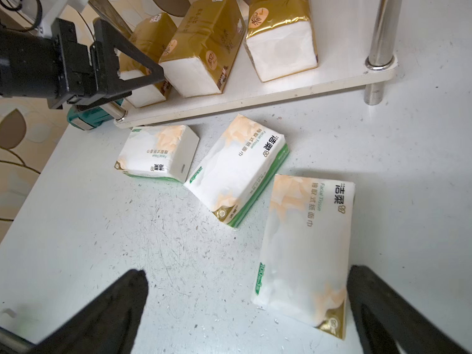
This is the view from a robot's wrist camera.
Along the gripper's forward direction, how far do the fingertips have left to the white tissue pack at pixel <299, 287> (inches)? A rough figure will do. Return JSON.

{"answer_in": 3}

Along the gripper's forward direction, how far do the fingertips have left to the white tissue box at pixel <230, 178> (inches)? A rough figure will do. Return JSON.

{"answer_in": 7}

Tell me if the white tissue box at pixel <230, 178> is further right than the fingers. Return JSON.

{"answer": false}

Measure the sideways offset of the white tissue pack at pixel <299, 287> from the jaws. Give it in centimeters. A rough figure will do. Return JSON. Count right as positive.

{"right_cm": 5}

